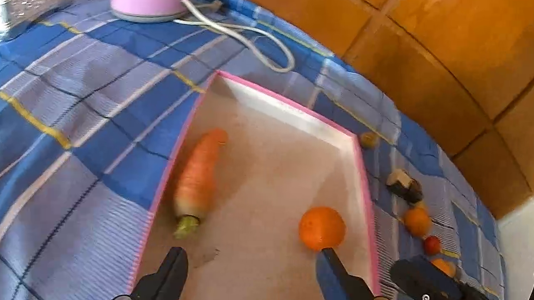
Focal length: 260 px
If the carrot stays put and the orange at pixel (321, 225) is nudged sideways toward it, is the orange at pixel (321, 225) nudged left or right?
left
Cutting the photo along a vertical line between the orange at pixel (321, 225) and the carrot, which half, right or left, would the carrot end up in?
left
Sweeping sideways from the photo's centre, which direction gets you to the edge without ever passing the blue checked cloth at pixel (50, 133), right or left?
right
